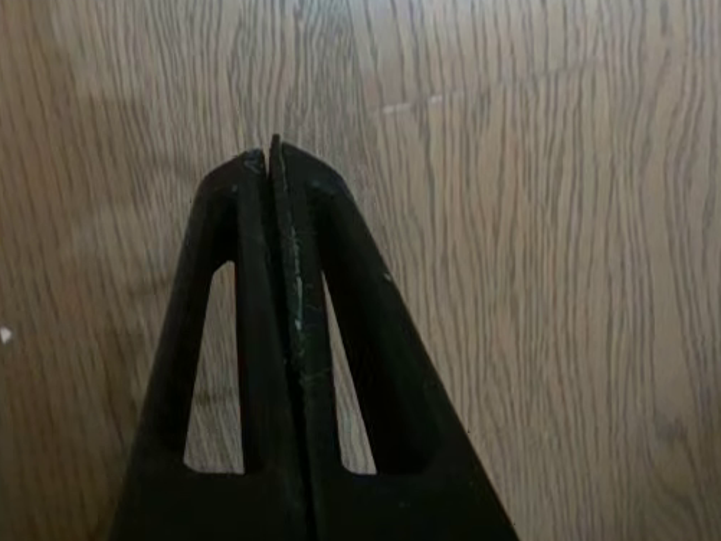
1. Depth reading at the spot at pixel [2, 443]? Tell me briefly.
Roughly 52.6 cm from the viewpoint.
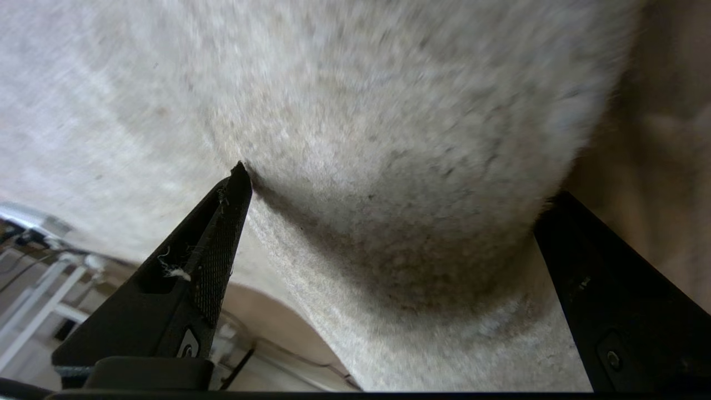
2. Depth reading at the spot at pixel [111, 79]? Tell me briefly.
Roughly 20.5 cm from the viewpoint.
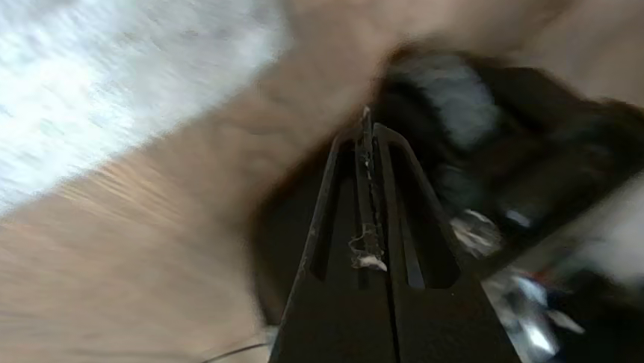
3. Depth reading at the spot at pixel [189, 265]? Tell me briefly.
Roughly 62.8 cm from the viewpoint.
